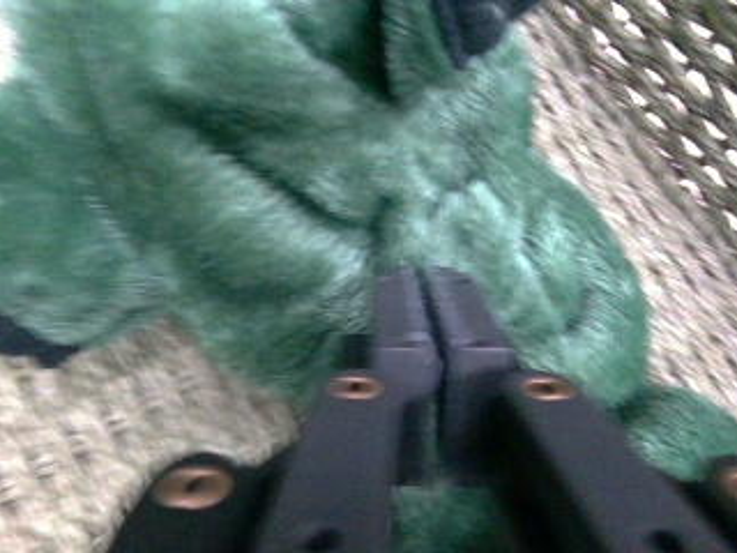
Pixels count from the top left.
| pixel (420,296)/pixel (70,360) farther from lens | pixel (70,360) |
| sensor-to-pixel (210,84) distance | 8.8 cm |
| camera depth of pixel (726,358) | 15.9 cm |
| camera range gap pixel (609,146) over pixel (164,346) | 2.5 cm |
